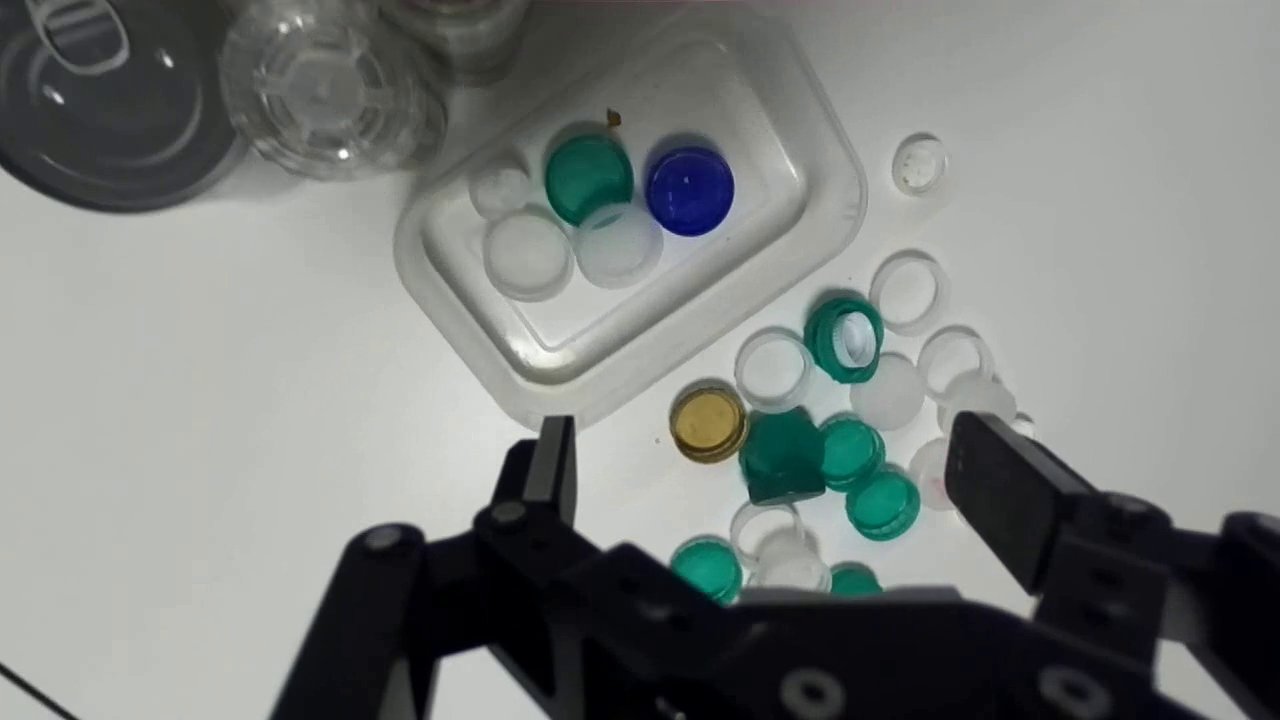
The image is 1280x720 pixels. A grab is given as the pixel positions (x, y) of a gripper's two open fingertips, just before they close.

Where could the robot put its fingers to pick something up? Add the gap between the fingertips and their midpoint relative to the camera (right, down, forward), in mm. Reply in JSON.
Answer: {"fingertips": [[721, 403], [826, 496]], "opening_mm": 85, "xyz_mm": [78, 49, 364]}

